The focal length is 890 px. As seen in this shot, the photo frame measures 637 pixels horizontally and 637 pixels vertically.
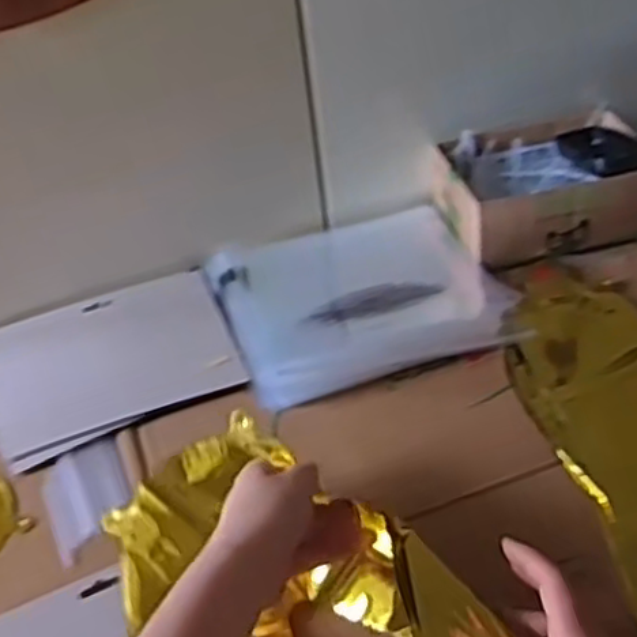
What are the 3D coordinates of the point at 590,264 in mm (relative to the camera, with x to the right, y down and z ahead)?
(258, -51, 834)

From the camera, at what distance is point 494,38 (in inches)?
37.12

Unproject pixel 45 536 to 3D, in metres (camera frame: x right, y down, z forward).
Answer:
(-0.201, 0.162, 0.657)

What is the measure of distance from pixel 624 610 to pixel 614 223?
402 mm

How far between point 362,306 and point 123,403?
223mm

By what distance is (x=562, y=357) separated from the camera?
0.713 m

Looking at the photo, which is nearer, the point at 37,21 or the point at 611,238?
the point at 37,21

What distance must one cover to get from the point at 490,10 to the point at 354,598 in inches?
24.88

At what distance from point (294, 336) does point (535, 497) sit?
255 mm

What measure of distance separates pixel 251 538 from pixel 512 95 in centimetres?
65.8

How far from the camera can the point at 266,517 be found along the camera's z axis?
1.572 ft

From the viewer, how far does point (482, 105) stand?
3.198ft

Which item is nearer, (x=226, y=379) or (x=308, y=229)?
(x=226, y=379)

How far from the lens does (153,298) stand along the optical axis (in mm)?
847

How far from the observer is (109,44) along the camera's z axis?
0.756 metres

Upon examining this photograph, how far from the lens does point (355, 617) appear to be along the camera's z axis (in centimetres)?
56.5

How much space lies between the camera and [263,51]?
786 millimetres

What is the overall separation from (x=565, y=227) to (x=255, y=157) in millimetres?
293

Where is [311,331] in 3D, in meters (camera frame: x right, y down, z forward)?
(-0.006, 0.012, 0.771)

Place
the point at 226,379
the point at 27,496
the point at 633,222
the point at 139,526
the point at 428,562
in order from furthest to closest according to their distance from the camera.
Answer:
the point at 633,222 → the point at 226,379 → the point at 27,496 → the point at 139,526 → the point at 428,562

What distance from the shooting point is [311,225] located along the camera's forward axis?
0.892 meters

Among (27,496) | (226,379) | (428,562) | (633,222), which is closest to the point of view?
(428,562)

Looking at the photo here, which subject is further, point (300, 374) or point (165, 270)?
point (165, 270)
